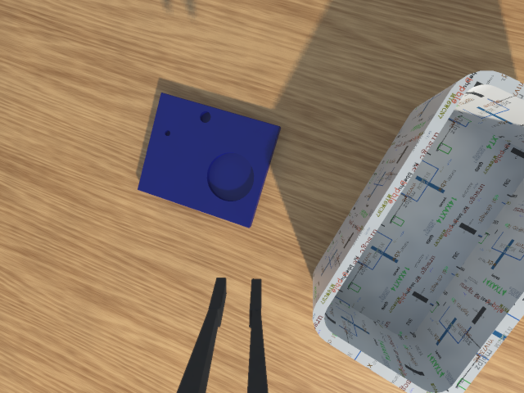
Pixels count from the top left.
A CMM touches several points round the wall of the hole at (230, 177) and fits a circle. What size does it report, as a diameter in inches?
1.7
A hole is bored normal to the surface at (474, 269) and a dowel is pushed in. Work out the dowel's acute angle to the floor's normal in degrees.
90
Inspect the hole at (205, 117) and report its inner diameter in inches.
0.4
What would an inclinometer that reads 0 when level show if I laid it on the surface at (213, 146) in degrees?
0
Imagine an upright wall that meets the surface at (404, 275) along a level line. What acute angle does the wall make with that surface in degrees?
90
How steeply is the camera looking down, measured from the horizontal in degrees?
79
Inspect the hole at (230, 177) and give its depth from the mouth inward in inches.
0.2
